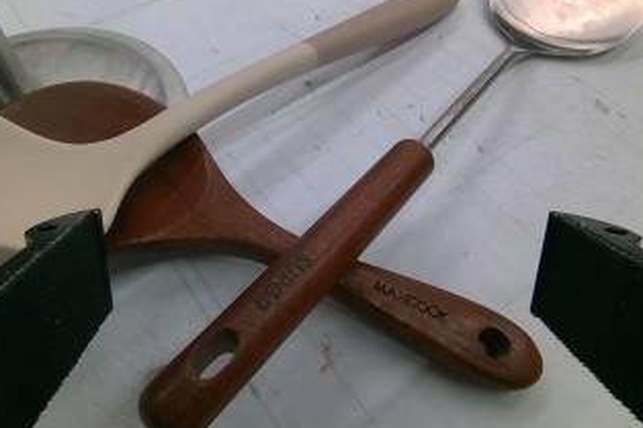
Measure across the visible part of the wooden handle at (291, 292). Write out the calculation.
Physical size ≈ 1.7 cm
Opposite edges: (269, 270), (310, 311)
Size in the image = √((310 - 269)² + (311 - 270)²) = 58 px
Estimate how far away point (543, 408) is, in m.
0.14
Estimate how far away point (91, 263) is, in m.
0.09
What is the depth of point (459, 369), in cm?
14.1
